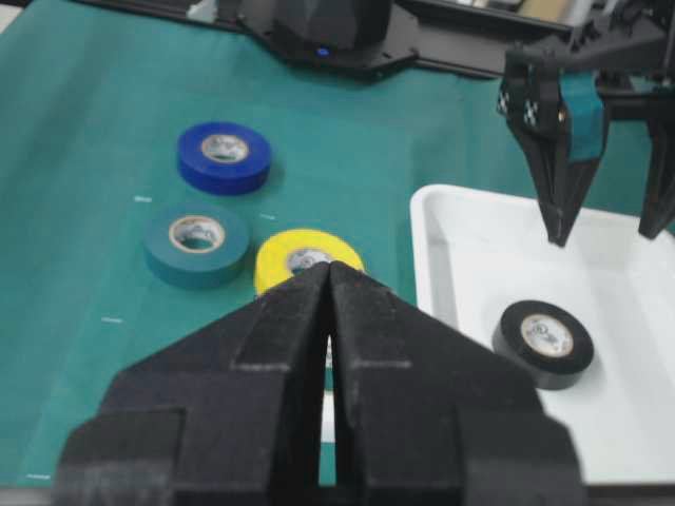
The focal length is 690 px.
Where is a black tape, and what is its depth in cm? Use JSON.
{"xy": [513, 339], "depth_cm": 45.8}
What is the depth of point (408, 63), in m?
0.75
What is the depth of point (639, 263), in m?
0.56
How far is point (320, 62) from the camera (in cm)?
69.1
